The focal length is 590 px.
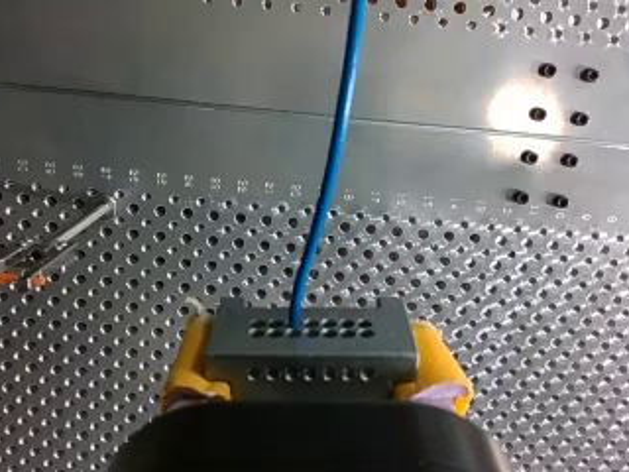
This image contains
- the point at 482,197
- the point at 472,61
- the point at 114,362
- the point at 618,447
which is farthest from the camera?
the point at 618,447

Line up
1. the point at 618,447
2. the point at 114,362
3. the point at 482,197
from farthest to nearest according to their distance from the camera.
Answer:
the point at 618,447
the point at 114,362
the point at 482,197

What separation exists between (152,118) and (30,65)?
8.9 centimetres

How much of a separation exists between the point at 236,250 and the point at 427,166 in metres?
0.157

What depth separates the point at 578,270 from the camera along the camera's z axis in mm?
465

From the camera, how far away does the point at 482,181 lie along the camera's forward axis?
44.4cm

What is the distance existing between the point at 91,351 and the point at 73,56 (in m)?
0.226

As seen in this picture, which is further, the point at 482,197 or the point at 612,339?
the point at 612,339

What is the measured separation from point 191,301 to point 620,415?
0.370 meters

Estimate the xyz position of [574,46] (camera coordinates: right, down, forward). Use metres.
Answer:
(0.180, -0.131, 0.419)

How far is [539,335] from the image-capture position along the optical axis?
0.480 meters

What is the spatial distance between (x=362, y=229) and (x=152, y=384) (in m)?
0.215

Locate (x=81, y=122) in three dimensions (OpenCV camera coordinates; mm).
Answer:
(-167, -81, 424)

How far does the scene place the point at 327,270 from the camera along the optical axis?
46.0 cm

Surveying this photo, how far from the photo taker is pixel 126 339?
1.544ft

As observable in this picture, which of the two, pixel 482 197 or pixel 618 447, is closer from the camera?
pixel 482 197

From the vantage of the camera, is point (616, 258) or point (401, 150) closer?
point (401, 150)

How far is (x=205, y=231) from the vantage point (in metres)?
0.448

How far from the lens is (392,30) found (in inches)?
16.24

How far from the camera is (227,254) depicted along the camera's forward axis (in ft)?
1.501

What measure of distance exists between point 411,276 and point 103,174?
24.5cm

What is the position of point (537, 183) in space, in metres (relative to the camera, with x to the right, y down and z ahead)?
(0.165, -0.038, 0.445)

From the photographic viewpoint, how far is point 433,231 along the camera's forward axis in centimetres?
45.4
